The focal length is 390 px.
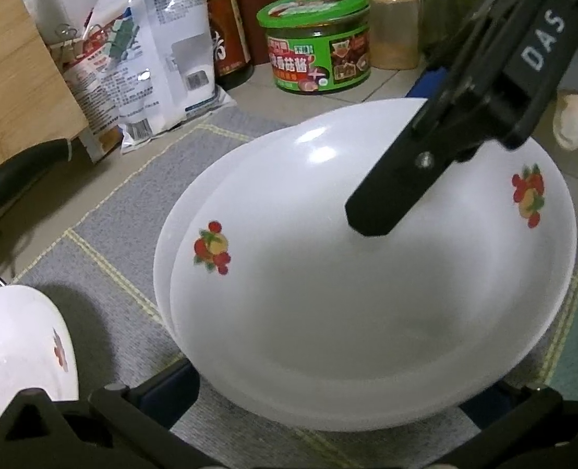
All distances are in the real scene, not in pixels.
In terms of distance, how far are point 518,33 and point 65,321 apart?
0.270 meters

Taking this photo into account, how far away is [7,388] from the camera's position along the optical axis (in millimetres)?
187

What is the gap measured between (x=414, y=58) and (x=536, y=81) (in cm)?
32.8

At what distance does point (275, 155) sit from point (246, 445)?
0.153 meters

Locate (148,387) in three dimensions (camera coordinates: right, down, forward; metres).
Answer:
(-0.044, 0.046, 0.109)

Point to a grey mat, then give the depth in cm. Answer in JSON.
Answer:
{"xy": [123, 212], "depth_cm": 27.9}

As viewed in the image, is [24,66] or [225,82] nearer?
[24,66]

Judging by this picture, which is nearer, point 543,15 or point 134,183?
point 543,15

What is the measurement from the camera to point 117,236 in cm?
26.4

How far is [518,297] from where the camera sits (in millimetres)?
127

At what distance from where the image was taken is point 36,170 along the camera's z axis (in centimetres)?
24.7

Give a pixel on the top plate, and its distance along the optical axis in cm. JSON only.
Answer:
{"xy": [368, 285], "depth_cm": 17.9}

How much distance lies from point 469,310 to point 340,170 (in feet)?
0.360

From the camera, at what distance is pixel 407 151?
115mm

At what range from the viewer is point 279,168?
0.220 m

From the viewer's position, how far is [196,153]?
0.311 metres

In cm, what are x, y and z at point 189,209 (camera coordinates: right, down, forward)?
(-5.2, -1.4, 19.9)

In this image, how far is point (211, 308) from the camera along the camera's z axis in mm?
168

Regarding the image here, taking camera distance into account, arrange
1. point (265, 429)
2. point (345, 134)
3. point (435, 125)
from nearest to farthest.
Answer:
point (435, 125)
point (265, 429)
point (345, 134)
